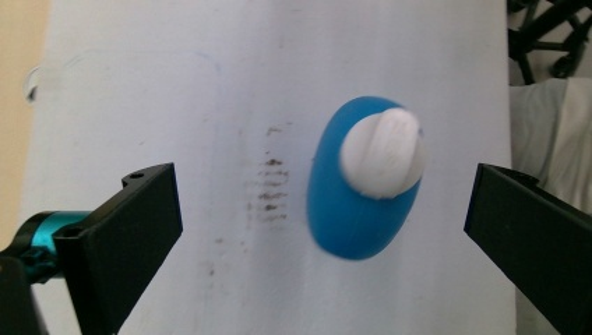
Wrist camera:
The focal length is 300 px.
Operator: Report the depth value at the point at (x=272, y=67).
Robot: 32.4 cm
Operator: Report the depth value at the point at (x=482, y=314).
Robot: 28.7 cm
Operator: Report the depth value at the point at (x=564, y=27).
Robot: 92.7 cm
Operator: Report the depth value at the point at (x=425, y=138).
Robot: 30.9 cm
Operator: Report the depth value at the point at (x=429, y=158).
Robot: 30.6 cm
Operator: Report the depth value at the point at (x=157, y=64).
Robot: 32.9 cm
